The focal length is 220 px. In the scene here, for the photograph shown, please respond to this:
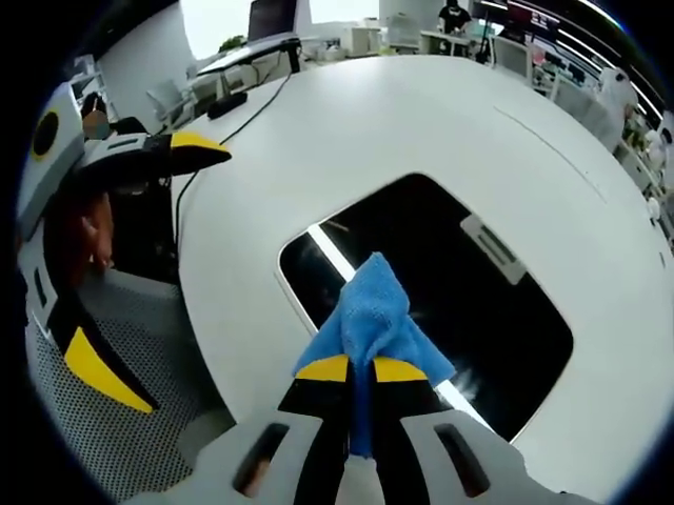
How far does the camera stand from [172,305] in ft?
0.513

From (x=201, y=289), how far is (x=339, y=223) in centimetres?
13.6

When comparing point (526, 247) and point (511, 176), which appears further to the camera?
point (511, 176)

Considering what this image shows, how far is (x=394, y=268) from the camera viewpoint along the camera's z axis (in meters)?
0.156

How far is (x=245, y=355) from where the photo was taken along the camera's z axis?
13.7 centimetres

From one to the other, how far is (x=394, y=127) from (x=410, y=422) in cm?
30.0

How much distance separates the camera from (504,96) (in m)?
0.362

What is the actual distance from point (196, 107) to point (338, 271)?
219.7cm

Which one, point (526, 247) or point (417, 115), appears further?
point (417, 115)

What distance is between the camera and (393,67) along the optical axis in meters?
0.424

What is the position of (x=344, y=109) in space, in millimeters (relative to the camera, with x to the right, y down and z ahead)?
(-8, -224, 288)

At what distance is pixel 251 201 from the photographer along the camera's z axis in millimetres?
206

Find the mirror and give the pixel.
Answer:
(484, 305)

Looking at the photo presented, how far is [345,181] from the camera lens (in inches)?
8.15

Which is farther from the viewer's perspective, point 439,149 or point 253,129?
point 253,129

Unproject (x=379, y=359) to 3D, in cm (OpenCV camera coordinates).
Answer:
(1.5, 5.1, 10.1)

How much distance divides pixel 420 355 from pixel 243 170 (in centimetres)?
26.1

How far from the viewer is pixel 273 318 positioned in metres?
0.149
